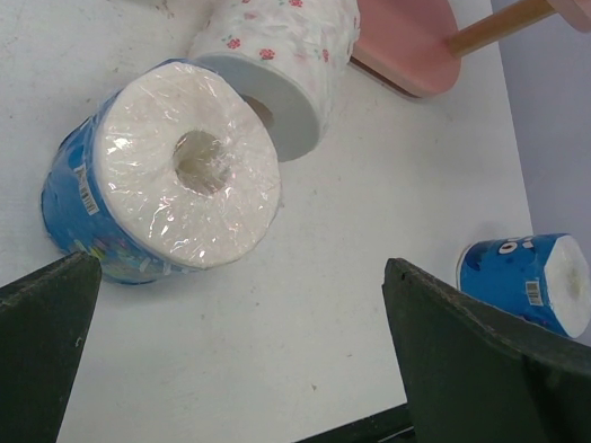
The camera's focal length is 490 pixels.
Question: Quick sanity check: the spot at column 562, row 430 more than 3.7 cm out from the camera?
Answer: Yes

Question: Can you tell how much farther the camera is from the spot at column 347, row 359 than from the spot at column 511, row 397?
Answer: 37.0 cm

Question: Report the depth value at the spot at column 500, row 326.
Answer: 9.4 cm

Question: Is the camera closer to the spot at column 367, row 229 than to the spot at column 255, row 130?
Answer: No

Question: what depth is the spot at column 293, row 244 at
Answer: 42.6 cm

